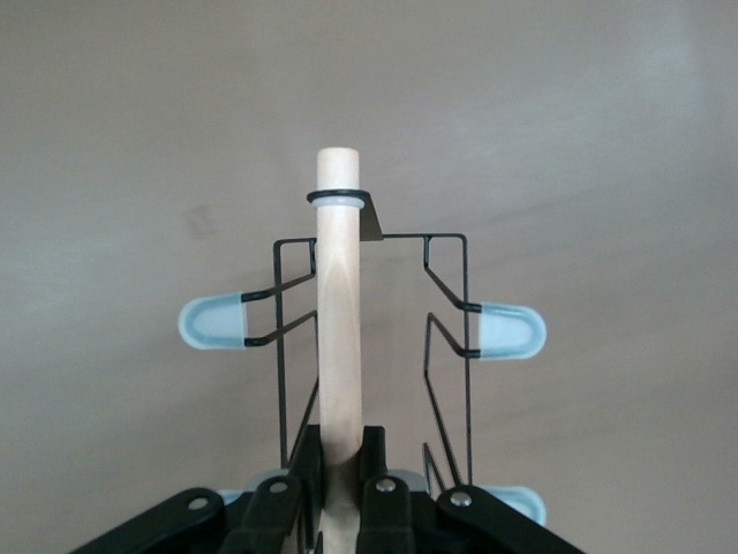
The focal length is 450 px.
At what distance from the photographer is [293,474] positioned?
4.95 inches

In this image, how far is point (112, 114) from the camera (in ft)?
1.389

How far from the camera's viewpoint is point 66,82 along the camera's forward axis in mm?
419

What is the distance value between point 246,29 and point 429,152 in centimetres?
20.9

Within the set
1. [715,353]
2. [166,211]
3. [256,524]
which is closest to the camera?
[256,524]

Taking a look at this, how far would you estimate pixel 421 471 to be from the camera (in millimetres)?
474

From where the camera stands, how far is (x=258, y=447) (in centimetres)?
46.5

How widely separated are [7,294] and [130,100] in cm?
22.8

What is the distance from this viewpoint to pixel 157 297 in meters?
0.444

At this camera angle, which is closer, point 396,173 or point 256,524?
point 256,524

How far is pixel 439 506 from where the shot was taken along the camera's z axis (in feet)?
0.355

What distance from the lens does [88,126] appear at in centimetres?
42.4

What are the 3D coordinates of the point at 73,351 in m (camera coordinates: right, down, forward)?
(-0.303, 0.070, 0.448)

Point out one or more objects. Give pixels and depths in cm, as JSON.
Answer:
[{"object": "wooden rod", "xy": [338, 336], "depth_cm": 13.9}]

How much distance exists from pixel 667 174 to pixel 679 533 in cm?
39.1

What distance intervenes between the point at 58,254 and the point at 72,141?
4.35 inches

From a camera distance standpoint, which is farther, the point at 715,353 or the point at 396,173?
the point at 715,353

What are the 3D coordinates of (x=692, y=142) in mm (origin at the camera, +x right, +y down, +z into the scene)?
(320, -140, 443)
